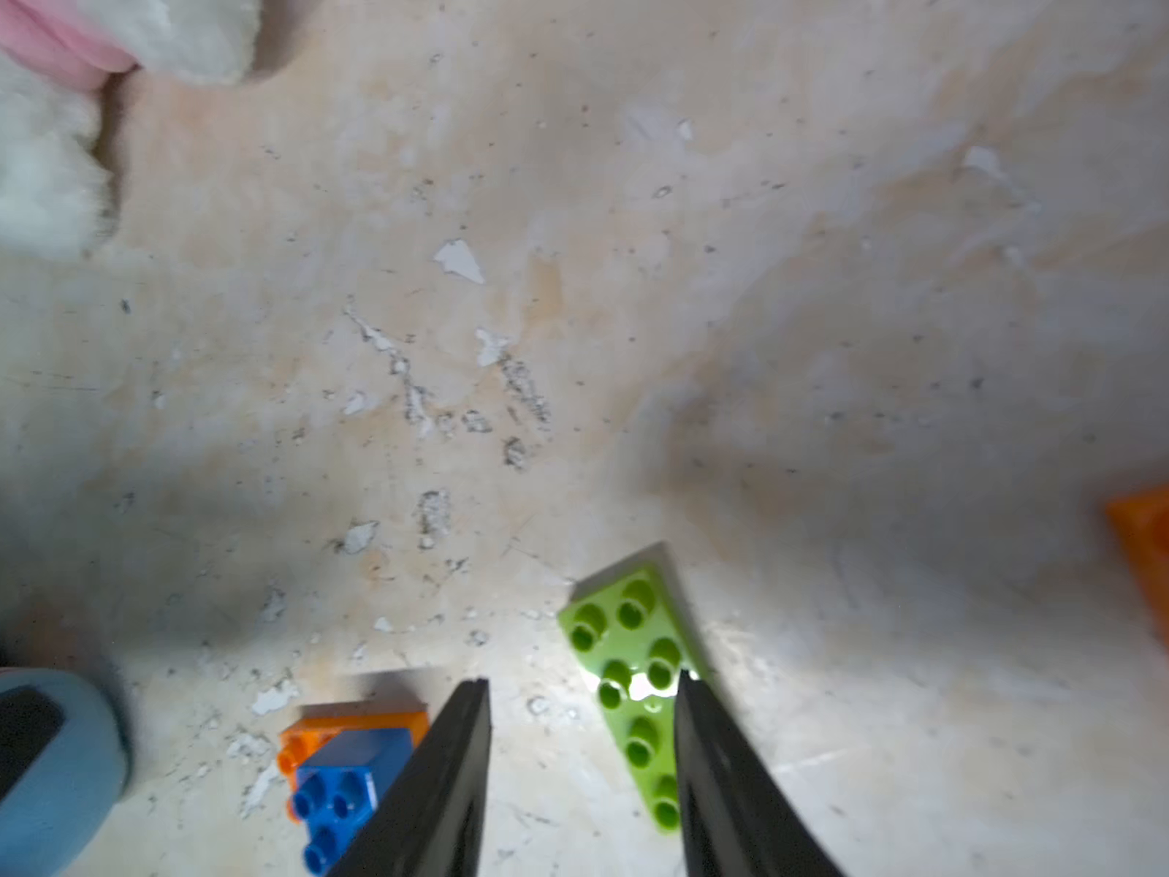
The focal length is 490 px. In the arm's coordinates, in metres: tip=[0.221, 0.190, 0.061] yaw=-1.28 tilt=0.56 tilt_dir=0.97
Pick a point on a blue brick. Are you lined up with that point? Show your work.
Blue brick: at (347, 777)
Going straight down, the gripper lands at: (624, 618)
Gap right in the image ≈ -0.078 m
Gap up in the image ≈ -0.049 m
Image right, in the arm's axes = (cos(yaw), sin(yaw)) = (cos(-1.28), sin(-1.28)) = (0.287, -0.958)
Image up, in the arm's axes = (-sin(yaw), cos(yaw)) = (0.958, 0.287)
Move = gap right × image right + gap up × image up = -0.078 × (0.287, -0.958) + (-0.049) × (0.958, 0.287) = (-0.069, 0.061) m
Goal = tip + move = (0.221, 0.190) + (-0.069, 0.061) = (0.152, 0.251) m
Length of the move = √((-0.069)² + 0.061²) = 0.092 m
Lined up (within 0.02 m)? 0.092 ≥ 0.02, so no
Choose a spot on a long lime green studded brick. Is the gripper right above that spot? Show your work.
Long lime green studded brick: at (629, 644)
Going straight down, the gripper lands at: (624, 618)
Gap right in the image ≈ 0.001 m
Gap up in the image ≈ -0.007 m
Image right, in the arm's axes = (cos(yaw), sin(yaw)) = (cos(-1.28), sin(-1.28)) = (0.287, -0.958)
Image up, in the arm's axes = (-sin(yaw), cos(yaw)) = (0.958, 0.287)
Move = gap right × image right + gap up × image up = 0.001 × (0.287, -0.958) + (-0.007) × (0.958, 0.287) = (-0.006, -0.003) m
Goal = tip + move = (0.221, 0.190) + (-0.006, -0.003) = (0.215, 0.187) m
Length of the move = √((-0.006)² + (-0.003)²) = 0.007 m
Lined up (within 0.02 m)? 0.007 < 0.02, so yes
